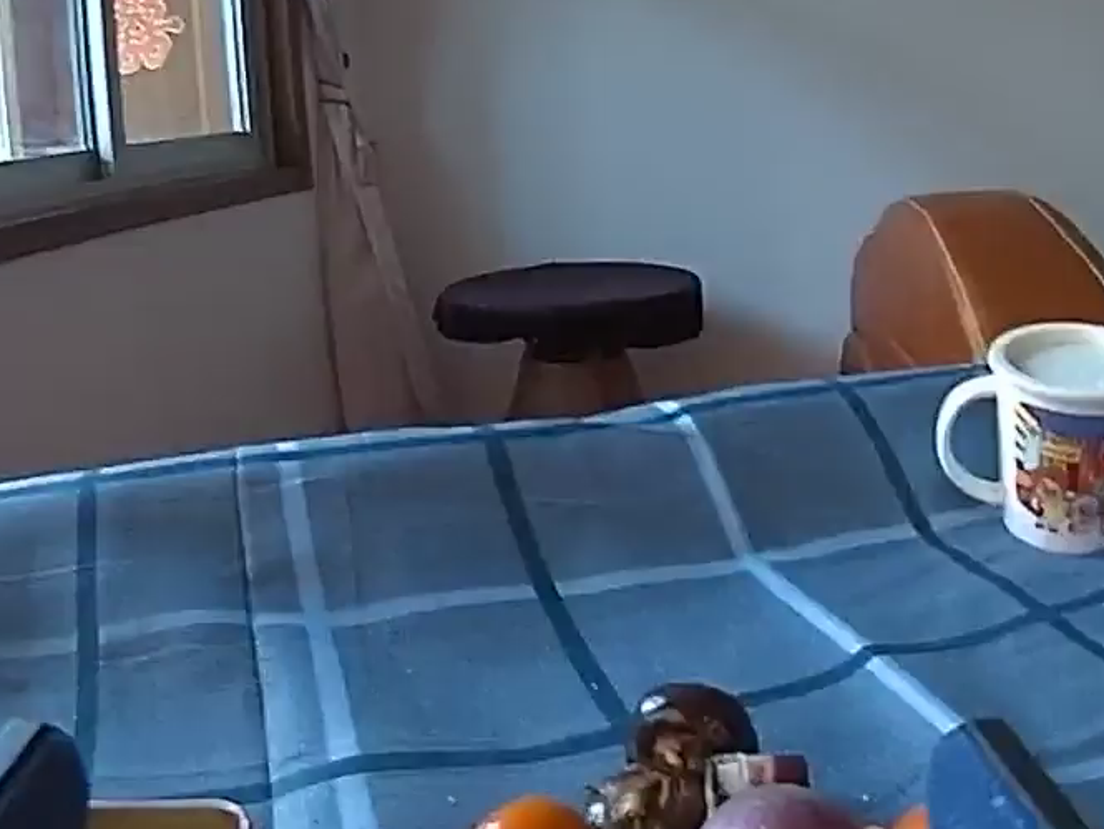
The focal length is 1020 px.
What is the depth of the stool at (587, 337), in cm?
221.6
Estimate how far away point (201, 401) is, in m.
2.011
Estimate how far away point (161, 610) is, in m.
0.425
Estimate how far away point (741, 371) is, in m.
2.589
